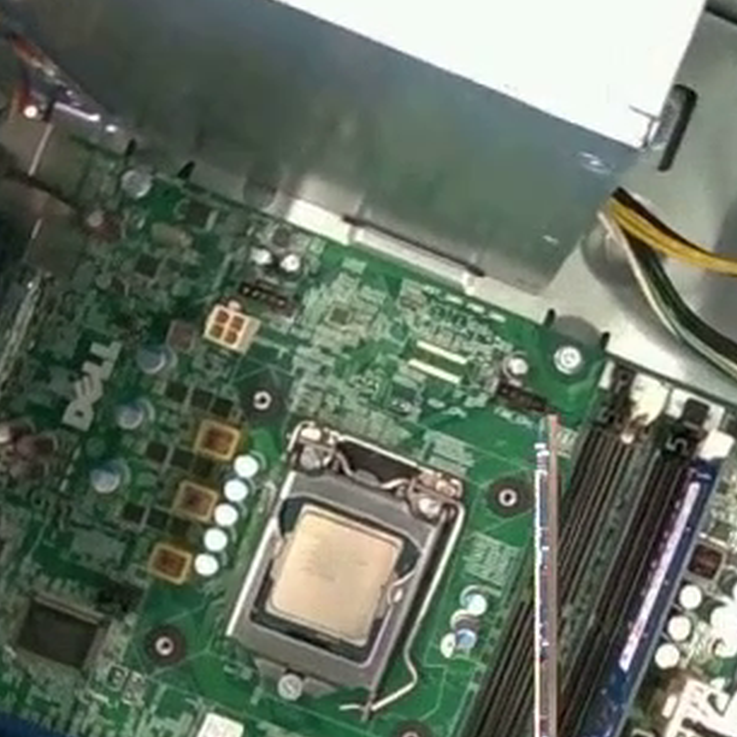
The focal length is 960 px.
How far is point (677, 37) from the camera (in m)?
0.133
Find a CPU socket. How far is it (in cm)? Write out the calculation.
Location: (362, 528)
Endpoints: (300, 674), (387, 454)
Size in the image = √((387 − 300)² + (674 − 454)²) = 237 px
Actual size ≈ 6.6 cm
Depth = focal length × actual size / size in the image = 960 × 6.6 / 237 = 26.7 cm
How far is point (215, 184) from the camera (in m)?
0.279
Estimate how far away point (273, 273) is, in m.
0.270
